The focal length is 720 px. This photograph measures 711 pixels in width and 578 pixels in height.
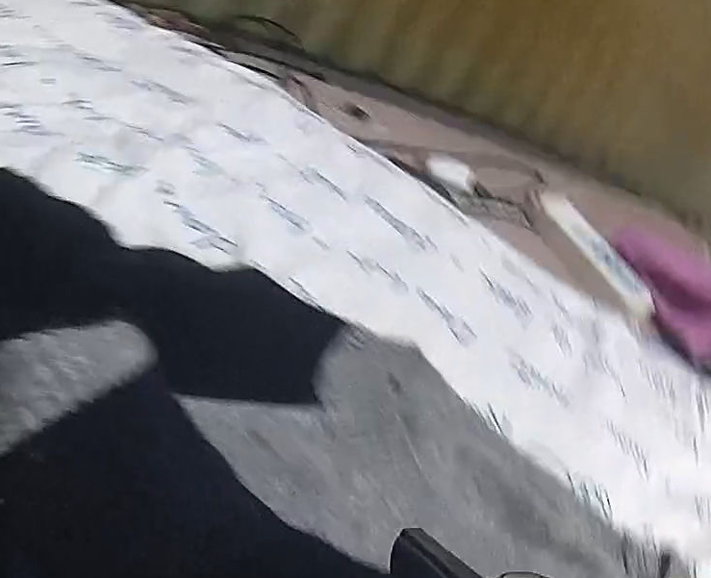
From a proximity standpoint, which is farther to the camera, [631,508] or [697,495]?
[697,495]

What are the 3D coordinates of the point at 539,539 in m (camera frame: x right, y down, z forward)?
(0.074, 0.094, 0.262)

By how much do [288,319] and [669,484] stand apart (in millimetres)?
230

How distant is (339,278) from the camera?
1.153 feet

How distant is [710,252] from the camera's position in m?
1.43

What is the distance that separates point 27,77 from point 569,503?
14.63 inches

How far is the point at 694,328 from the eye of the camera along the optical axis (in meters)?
0.74

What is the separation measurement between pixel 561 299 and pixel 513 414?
181 millimetres

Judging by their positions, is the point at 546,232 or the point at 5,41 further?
the point at 546,232

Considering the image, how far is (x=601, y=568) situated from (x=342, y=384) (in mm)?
131

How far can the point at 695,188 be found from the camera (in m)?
1.51

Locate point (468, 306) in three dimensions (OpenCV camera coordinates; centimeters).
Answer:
(6.3, 0.9, 39.7)

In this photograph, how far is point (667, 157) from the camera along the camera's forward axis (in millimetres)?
1403

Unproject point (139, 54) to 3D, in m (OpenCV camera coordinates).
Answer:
(-0.149, -0.173, 0.485)

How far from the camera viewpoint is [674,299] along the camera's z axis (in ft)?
2.59

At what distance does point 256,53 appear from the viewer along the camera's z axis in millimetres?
851

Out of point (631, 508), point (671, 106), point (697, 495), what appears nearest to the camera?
point (631, 508)

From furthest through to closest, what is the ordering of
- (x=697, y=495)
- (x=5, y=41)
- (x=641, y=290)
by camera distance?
1. (x=641, y=290)
2. (x=5, y=41)
3. (x=697, y=495)

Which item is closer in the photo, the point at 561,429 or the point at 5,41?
the point at 561,429

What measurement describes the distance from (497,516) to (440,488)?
0.03 m

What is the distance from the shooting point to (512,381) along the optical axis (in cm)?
35.3

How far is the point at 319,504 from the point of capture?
22.3 cm

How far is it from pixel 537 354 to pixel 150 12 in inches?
24.58
